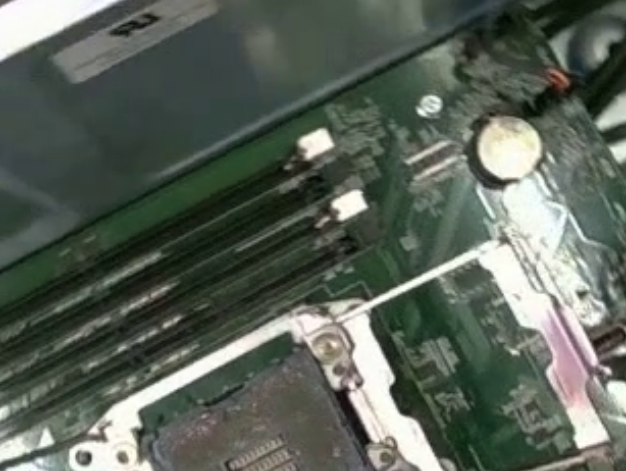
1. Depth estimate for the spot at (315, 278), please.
It's about 25 cm away.
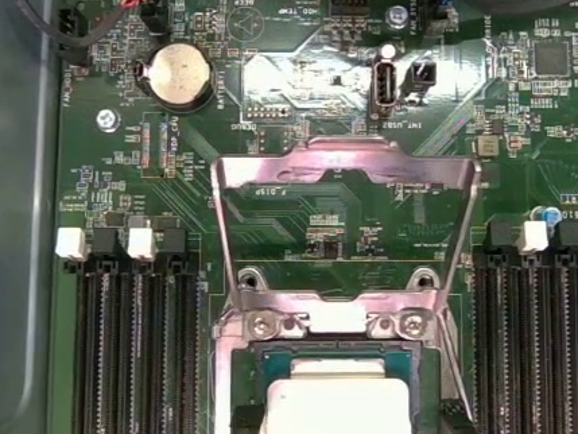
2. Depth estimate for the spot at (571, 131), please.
It's about 17 cm away.
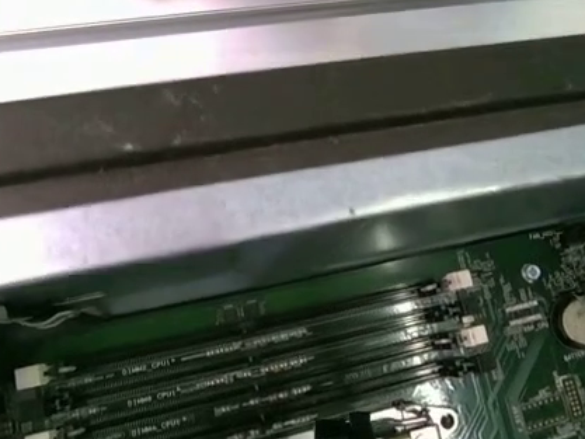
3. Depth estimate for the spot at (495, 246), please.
It's about 22 cm away.
